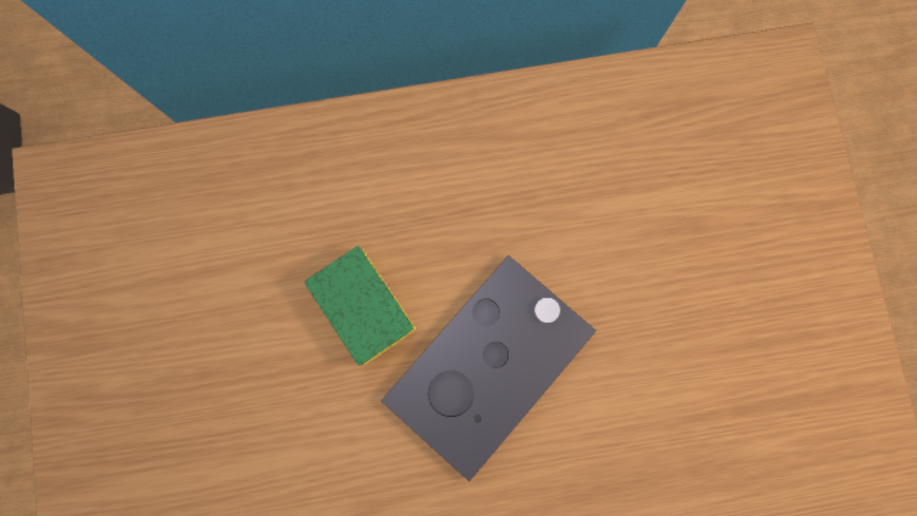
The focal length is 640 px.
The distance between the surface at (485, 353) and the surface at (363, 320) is 127 mm.
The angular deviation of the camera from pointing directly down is 8°.
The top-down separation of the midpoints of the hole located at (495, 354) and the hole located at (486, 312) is 43 mm.
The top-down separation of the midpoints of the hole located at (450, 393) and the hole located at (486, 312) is 87 mm.
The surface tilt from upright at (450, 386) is 90°.
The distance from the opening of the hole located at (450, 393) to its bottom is 13 mm.
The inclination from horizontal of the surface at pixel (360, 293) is 0°.
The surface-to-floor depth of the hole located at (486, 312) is 11 mm.
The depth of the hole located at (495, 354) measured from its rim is 13 mm.
